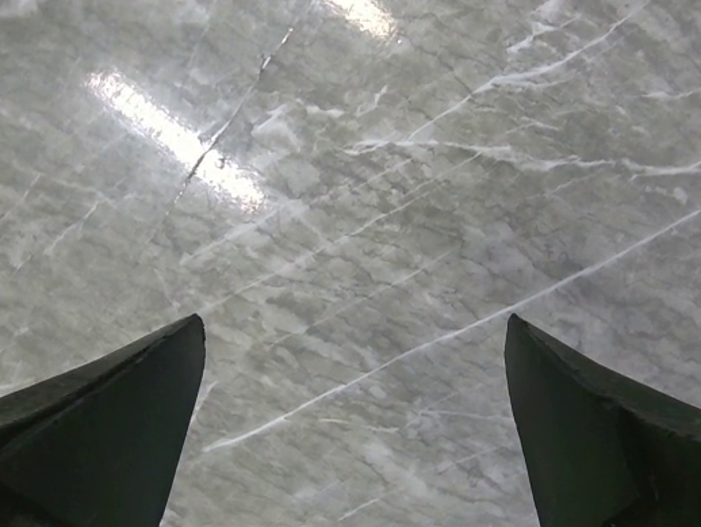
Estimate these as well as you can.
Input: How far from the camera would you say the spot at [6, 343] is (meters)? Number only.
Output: 0.323
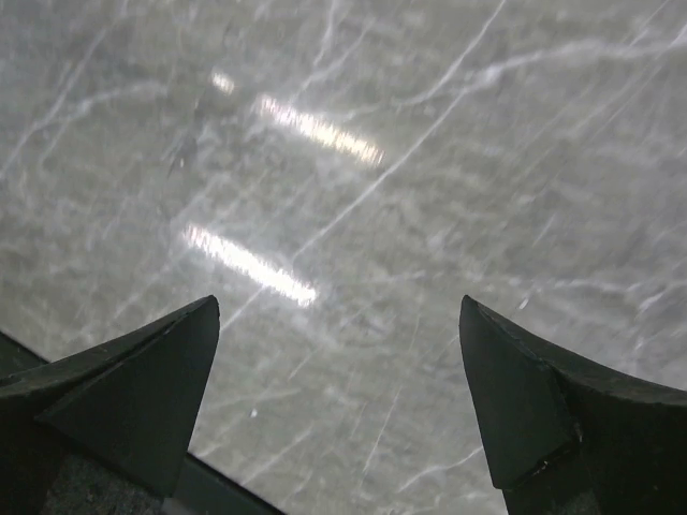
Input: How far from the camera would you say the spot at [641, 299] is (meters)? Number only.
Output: 0.324
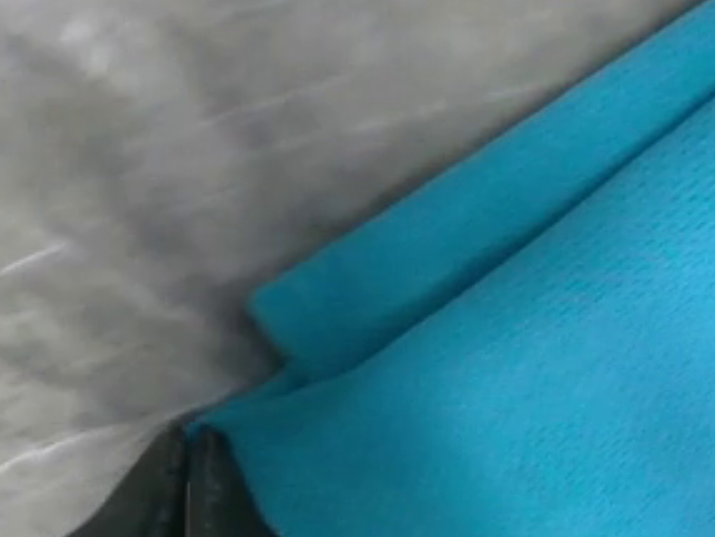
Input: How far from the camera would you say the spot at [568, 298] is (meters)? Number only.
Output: 0.137
